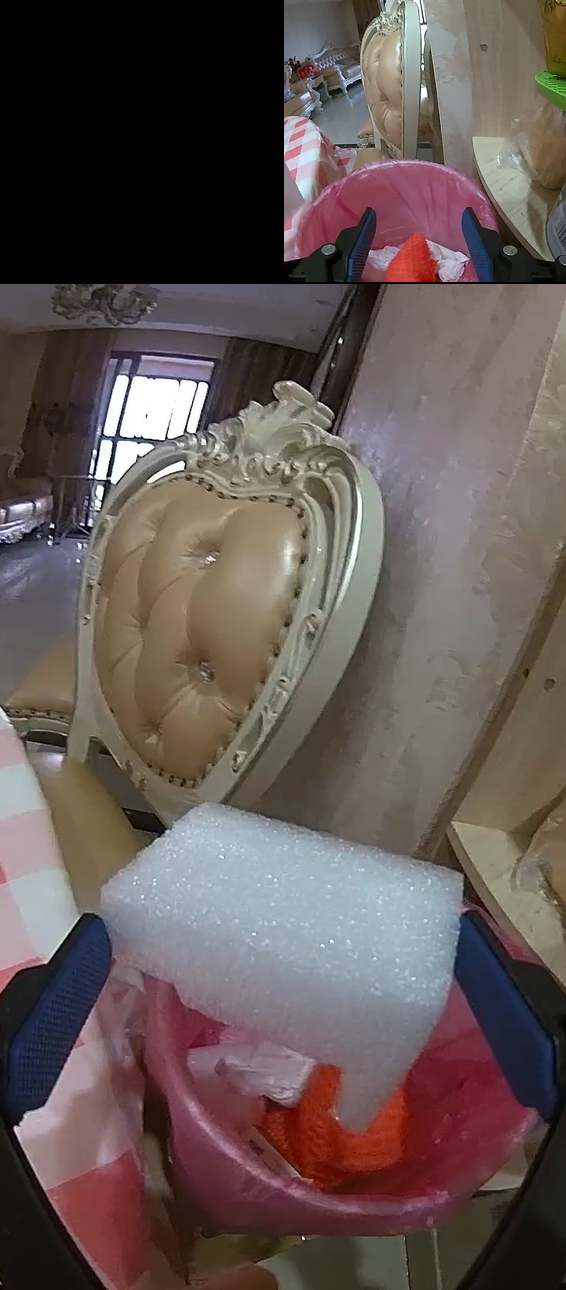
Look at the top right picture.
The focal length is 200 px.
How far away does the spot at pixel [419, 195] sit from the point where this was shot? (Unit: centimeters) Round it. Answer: 31
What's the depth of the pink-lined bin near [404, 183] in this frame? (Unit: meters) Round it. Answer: 0.30
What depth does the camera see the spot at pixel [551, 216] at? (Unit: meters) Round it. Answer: 0.14
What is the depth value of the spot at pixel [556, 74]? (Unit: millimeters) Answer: 96
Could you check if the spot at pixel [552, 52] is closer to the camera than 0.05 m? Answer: no
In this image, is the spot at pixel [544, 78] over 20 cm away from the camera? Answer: no
